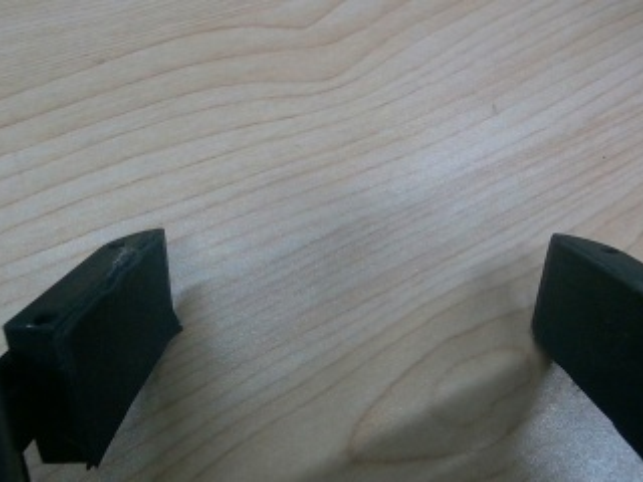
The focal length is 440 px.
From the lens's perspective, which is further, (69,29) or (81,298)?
(69,29)

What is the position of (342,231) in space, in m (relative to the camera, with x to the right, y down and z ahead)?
(0.005, -0.002, 0.112)

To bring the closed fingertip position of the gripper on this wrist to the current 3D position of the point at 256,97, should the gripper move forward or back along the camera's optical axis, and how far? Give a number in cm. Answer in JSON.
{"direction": "forward", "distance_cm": 1.8}

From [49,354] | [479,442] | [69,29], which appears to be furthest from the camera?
[69,29]

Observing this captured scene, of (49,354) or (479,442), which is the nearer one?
(49,354)

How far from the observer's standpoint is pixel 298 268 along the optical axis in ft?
0.352

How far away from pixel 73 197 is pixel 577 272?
0.391 feet

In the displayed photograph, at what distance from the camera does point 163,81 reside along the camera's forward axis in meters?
0.134

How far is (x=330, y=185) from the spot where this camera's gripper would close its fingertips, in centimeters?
2.3

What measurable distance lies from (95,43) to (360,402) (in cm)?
13.8

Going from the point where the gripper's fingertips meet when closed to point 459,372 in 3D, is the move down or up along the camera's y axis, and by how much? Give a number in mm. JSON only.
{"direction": "down", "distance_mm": 21}

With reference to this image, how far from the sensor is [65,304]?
0.063 meters

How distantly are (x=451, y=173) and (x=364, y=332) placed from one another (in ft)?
0.168

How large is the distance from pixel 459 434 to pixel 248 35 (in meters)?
0.132

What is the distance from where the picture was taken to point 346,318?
0.334ft

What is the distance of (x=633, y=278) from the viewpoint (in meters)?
0.069

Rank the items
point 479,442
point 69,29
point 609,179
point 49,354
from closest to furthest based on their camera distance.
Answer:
point 49,354
point 479,442
point 609,179
point 69,29

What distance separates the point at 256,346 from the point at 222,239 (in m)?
0.029

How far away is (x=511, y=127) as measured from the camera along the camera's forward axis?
0.419 ft

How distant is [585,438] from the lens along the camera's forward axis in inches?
3.58

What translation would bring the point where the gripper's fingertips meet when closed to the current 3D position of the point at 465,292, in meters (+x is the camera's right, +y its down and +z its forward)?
(0.027, 0.005, -0.009)

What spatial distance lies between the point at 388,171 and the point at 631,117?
0.076 m

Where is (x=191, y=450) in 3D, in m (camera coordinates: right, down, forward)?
(-0.027, 0.043, 0.089)

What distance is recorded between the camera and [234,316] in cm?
10.2

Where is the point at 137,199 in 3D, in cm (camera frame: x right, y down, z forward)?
(-4.9, -1.1, 11.5)

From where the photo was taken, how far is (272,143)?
0.407ft

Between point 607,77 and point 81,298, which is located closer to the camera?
point 81,298
